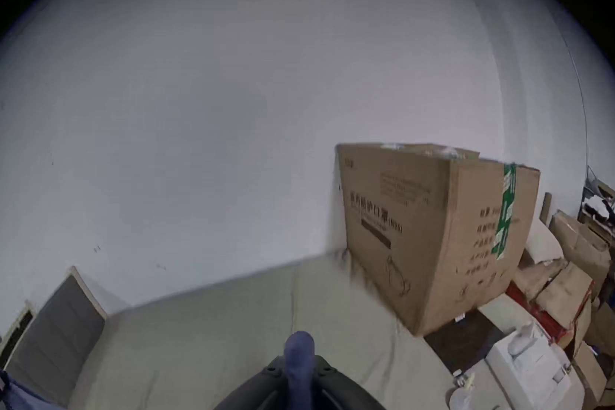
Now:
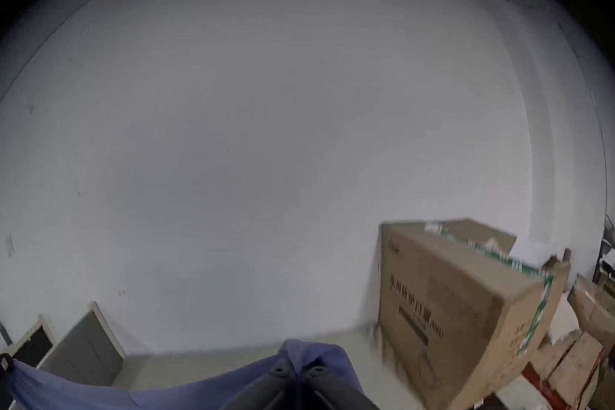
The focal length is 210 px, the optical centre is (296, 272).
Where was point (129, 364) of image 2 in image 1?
[110, 323]
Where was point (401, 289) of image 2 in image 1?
[360, 201]
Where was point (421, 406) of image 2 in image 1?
[395, 319]
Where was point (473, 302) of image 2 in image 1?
[421, 178]
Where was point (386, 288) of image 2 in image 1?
[348, 208]
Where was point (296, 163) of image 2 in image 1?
[247, 95]
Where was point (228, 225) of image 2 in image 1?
[187, 160]
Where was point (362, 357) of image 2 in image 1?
[330, 277]
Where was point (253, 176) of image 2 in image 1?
[208, 112]
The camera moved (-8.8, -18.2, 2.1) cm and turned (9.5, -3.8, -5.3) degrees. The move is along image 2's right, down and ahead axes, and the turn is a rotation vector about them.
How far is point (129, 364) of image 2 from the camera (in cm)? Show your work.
Same point in image 1: (110, 323)
Lens distortion: too large to triangulate
Depth by eye: about 88.1 cm
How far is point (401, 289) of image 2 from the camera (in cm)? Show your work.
Same point in image 1: (360, 201)
Lens distortion: too large to triangulate
Depth by eye: about 72.9 cm
